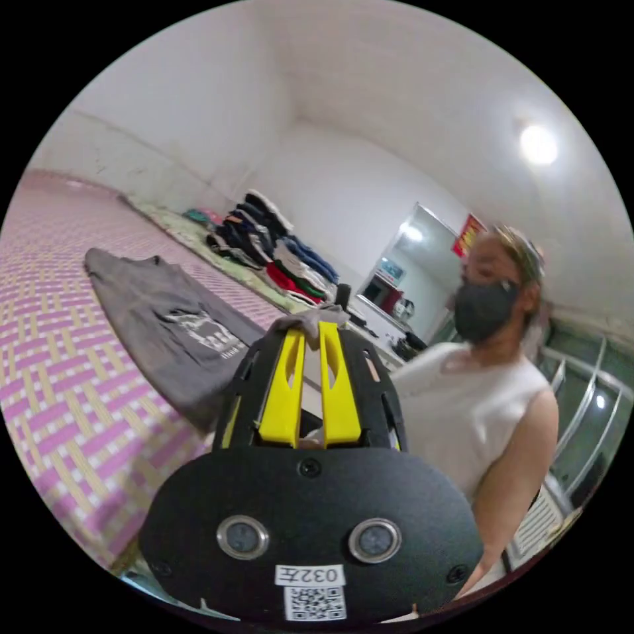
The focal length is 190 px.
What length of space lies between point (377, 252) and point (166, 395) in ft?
8.65

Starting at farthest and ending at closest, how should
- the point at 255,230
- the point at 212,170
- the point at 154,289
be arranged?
1. the point at 212,170
2. the point at 255,230
3. the point at 154,289

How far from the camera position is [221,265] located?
1091 millimetres

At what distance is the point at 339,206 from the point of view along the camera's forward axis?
2342 mm

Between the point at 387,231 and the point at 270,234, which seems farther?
the point at 387,231

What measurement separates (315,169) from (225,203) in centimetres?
145.5

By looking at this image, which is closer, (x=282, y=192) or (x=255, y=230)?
(x=255, y=230)

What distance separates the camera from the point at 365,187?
7.358 ft

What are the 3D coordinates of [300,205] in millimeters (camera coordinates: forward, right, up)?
(2401, -240, 1597)

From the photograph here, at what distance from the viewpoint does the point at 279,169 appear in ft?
7.61

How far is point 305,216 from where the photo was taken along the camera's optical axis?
242.4 centimetres

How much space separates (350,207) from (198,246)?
204.7 cm

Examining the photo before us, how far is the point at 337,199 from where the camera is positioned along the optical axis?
2327mm

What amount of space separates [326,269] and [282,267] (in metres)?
0.29

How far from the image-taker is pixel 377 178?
2.19m

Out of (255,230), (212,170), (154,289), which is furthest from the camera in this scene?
(212,170)

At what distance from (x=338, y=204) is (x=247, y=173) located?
1.54 m

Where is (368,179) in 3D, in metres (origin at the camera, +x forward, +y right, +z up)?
(2.210, 0.728, 1.970)

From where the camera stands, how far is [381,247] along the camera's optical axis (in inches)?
93.98

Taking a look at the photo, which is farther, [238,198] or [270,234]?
[238,198]

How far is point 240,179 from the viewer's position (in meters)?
2.31

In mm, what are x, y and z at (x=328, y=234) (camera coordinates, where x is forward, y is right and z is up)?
(2437, 160, 1131)

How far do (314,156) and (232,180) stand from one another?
127.3cm
